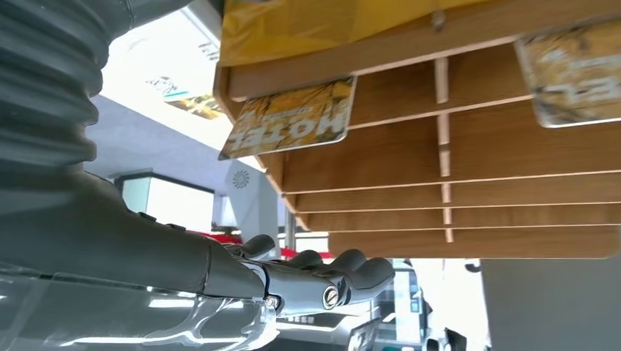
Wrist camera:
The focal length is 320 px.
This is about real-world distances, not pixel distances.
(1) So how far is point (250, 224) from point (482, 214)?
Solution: I'd say 139 centimetres.
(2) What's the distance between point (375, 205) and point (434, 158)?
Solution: They're about 5 centimetres apart.
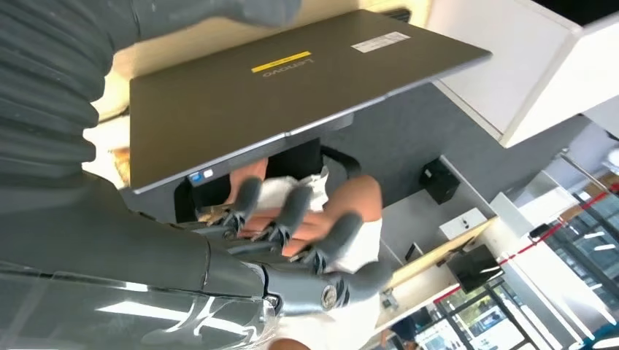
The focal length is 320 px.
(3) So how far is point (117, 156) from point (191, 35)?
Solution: I'd say 23 centimetres.
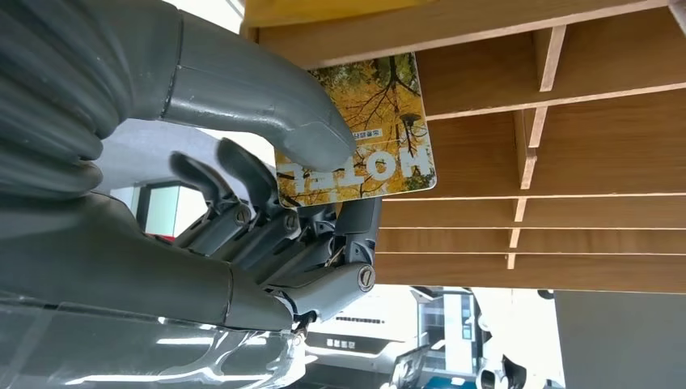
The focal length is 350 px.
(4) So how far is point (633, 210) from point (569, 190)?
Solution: I'd say 4 centimetres.
